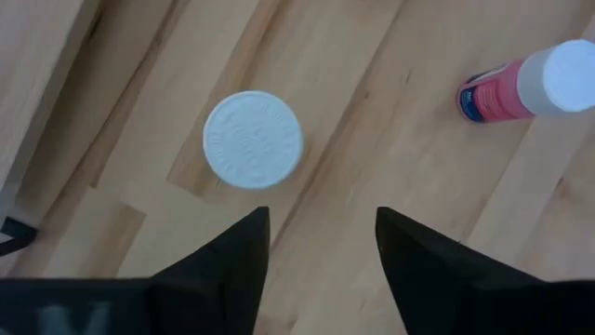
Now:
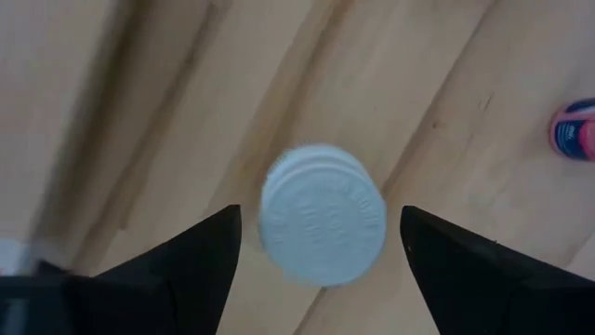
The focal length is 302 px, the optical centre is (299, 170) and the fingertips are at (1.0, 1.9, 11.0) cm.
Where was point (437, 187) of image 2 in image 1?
[370, 147]
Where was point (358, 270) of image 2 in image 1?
[281, 173]
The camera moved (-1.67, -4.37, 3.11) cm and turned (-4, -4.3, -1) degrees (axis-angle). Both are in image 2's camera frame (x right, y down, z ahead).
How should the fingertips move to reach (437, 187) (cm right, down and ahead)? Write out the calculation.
Same point in image 1: (370, 147)
Lens distortion: small
Corrected for the turn = (370, 147) rotated by (4, 4.3, 1) degrees = (396, 126)
Parallax in y = 126 - 187 = -61 px
Pixels from centre = 126 - 170 = -44 px
Depth = (focal length * move down - pixels from centre * move ahead) / parallax = (302 * (-4.37) - (-44) * 3.11) / (-61) = (-1319.74 - (-136.84)) / (-61) = -1182.9 / (-61) = 19.4 cm
Right of the camera = (x - centre x) * depth / focal length = (437 - 299) * 19.4 / 302 = 8.9 cm
Down from the camera = (y - centre y) * depth / focal length = (187 - 170) * 19.4 / 302 = 1.1 cm
From the fingertips = (right, down, depth) - fingertips = (8.9, 1.1, 19.4) - (1.0, 1.9, 11.0) = (7.9, -0.8, 8.4) cm
Between the fingers? no
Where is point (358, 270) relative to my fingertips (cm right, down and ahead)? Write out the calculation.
Same point in image 1: (281, 173)
Lens distortion: small
Corrected for the turn = (281, 173) rotated by (4, 4.3, 1) degrees = (304, 152)
Parallax in y = 152 - 270 = -118 px
Pixels from centre = 152 - 170 = -18 px
Depth = (focal length * move down - pixels from centre * move ahead) / parallax = (302 * (-4.37) - (-18) * 3.11) / (-118) = (-1319.74 - (-55.98)) / (-118) = -1263.76 / (-118) = 10.7 cm
Right of the camera = (x - centre x) * depth / focal length = (358 - 299) * 10.7 / 302 = 2.1 cm
Down from the camera = (y - centre y) * depth / focal length = (270 - 170) * 10.7 / 302 = 3.5 cm
From the fingertips = (right, down, depth) - fingertips = (2.1, 3.5, 10.7) - (1.0, 1.9, 11.0) = (1.1, 1.6, -0.3) cm
Between the fingers? maybe
